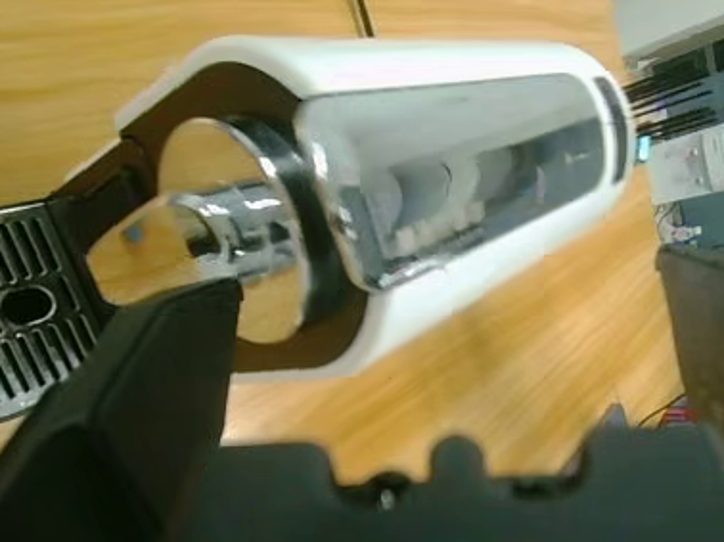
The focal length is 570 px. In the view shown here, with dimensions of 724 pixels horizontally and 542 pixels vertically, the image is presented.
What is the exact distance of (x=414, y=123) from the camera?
0.522 ft

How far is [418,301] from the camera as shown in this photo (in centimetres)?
15.9

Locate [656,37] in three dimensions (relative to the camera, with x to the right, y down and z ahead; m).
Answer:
(1.072, -0.854, 2.040)

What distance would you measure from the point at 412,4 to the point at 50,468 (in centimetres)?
52.7

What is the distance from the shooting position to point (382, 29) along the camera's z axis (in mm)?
492

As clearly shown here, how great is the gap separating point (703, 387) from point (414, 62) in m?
0.122

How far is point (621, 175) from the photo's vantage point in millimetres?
245

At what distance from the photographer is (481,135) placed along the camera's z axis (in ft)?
0.576

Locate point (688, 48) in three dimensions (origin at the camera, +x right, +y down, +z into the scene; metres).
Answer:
(1.332, -0.911, 2.262)

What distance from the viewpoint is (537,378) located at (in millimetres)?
592

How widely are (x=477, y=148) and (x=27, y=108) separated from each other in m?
0.237

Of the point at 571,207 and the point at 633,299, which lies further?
the point at 633,299

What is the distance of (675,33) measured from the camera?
6.600 ft

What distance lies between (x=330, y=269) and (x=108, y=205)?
0.123 meters

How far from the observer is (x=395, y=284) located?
151 millimetres

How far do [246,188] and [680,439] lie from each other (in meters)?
0.121

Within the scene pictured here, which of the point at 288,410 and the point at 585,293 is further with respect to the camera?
the point at 585,293

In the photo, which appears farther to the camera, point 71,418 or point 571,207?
point 571,207

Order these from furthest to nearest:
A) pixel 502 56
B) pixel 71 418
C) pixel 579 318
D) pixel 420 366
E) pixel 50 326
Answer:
pixel 579 318 > pixel 420 366 > pixel 50 326 > pixel 502 56 > pixel 71 418

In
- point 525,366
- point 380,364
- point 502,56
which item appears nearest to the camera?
point 502,56

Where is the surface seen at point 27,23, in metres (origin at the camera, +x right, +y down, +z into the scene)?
(-0.161, -0.119, 0.310)

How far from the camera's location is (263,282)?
0.516ft

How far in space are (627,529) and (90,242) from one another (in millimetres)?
260
